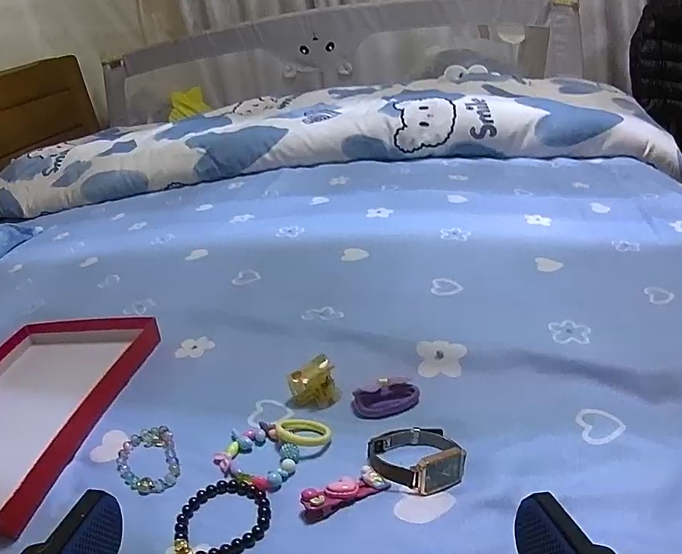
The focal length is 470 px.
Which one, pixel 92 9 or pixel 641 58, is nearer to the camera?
pixel 641 58

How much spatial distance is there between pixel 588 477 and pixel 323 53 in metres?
1.680

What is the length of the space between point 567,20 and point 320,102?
94.6 centimetres

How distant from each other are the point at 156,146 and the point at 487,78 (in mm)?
994

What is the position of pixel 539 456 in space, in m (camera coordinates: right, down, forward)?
(0.131, 0.111, 0.269)

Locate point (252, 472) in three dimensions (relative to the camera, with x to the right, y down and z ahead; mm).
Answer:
(-60, 131, 293)

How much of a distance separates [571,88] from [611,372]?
1.170m

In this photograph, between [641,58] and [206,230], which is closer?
[206,230]

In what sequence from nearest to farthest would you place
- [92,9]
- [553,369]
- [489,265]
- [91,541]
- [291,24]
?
[91,541] → [553,369] → [489,265] → [291,24] → [92,9]

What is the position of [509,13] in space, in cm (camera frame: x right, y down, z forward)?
(59.0, -94.8, 139.1)

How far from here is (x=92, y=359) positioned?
0.463m

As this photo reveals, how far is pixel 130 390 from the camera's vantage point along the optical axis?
40.7 centimetres

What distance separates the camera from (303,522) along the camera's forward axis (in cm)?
24.9

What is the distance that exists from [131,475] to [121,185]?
1.059 metres

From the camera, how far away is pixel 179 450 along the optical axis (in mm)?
320

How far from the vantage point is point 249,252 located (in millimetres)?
674

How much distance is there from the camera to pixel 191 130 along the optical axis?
1.265 metres

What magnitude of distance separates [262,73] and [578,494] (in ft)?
5.844

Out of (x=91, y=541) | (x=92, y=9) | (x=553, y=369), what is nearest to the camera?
(x=91, y=541)

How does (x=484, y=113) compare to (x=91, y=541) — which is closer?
(x=91, y=541)

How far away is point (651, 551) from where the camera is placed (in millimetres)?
181

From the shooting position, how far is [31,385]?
1.401ft

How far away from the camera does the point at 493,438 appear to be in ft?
0.965
